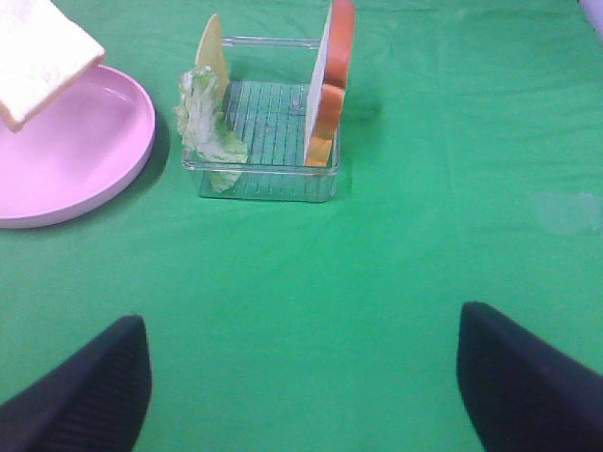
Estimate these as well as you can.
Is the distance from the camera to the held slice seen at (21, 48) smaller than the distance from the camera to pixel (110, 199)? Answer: Yes
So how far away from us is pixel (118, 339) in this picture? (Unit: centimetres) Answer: Around 10 cm
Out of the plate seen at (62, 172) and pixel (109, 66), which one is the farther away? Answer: Pixel (109, 66)
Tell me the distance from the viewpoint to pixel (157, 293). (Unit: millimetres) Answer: Around 400 mm
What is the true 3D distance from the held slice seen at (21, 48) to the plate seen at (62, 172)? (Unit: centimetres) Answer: Around 12 cm
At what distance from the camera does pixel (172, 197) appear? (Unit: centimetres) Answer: Around 46 cm
